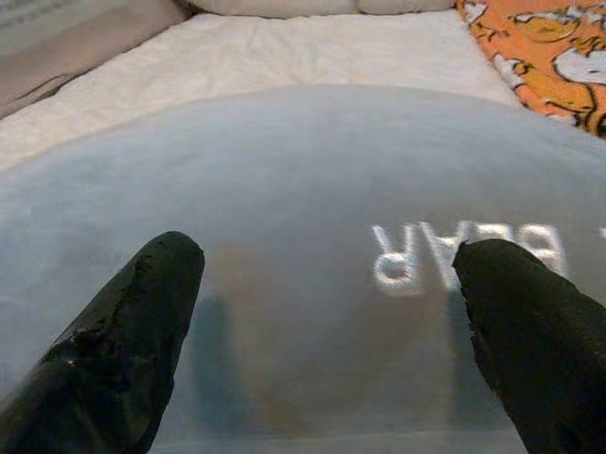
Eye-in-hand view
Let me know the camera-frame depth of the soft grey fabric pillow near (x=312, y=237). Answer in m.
About 0.125 m from the camera.

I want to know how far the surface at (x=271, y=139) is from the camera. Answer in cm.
16.1 cm, roughly.

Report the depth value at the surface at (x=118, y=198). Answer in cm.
About 14.3 cm from the camera.

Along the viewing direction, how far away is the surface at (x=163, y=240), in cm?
The depth is 9.3 cm.

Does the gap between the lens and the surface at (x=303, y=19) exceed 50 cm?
yes

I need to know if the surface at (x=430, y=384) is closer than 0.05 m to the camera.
no

